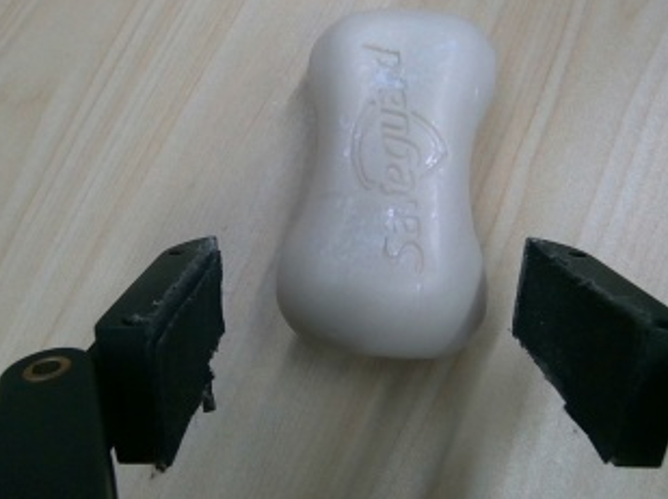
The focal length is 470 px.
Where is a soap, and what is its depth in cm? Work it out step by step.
Location: (390, 176)
Edges: (375, 354), (395, 11)
Size in pixels = sqrt((395 - 375)^2 + (354 - 11)^2) = 344 px
Real size: about 8.8 cm
Distance from the camera = focal length * real size / size in pixels = 470 * 8.8 / 344 = 12.0 cm
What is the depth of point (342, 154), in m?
0.113
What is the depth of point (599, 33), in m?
0.145
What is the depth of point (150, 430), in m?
0.070
